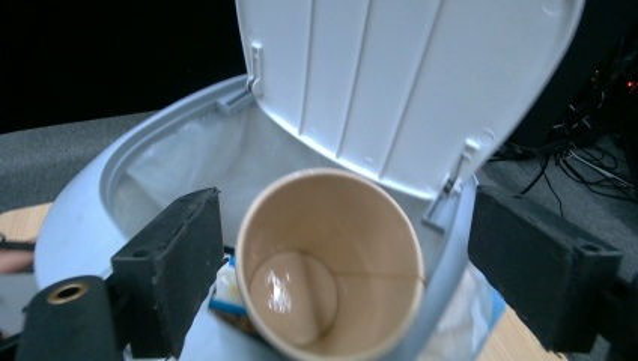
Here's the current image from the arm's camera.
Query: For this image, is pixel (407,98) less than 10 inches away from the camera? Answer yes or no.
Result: yes
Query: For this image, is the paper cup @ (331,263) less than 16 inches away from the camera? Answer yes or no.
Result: yes
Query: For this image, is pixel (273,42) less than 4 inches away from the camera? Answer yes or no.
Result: no
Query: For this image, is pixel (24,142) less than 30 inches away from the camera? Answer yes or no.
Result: no
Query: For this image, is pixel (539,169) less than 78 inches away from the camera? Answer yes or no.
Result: yes
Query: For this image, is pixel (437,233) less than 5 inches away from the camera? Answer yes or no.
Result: no
